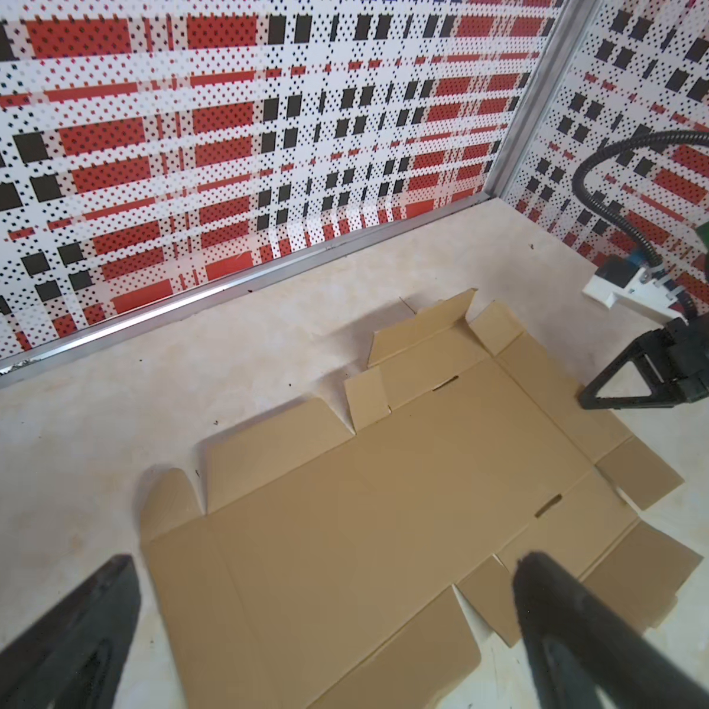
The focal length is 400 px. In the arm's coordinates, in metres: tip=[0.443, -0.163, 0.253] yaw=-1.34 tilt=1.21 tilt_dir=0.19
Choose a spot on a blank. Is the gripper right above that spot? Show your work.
Blank: pixel (366, 522)
Going straight down, the gripper lands at: (283, 689)
Gap right in the image ≈ 0.064 m
Gap up in the image ≈ 0.106 m
Image right, in the arm's axes = (cos(yaw), sin(yaw)) = (cos(-1.34), sin(-1.34)) = (0.229, -0.973)
Image up, in the arm's axes = (-sin(yaw), cos(yaw)) = (0.973, 0.229)
Move = gap right × image right + gap up × image up = 0.064 × (0.229, -0.973) + 0.106 × (0.973, 0.229) = (0.118, -0.038) m
Goal = tip + move = (0.443, -0.163) + (0.118, -0.038) = (0.561, -0.201) m
Distance to move = √(0.118² + (-0.038)²) = 0.124 m
Lined up (within 0.02 m)? 0.124 ≥ 0.02, so no
